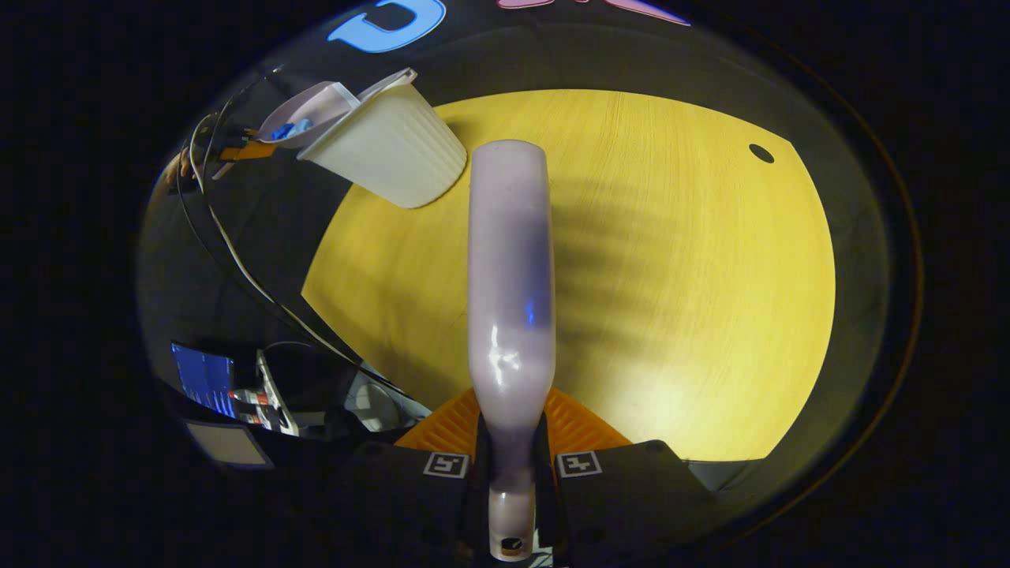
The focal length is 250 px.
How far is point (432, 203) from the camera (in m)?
0.343
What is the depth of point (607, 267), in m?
0.245
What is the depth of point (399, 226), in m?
0.360
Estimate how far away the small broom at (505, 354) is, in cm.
9.7
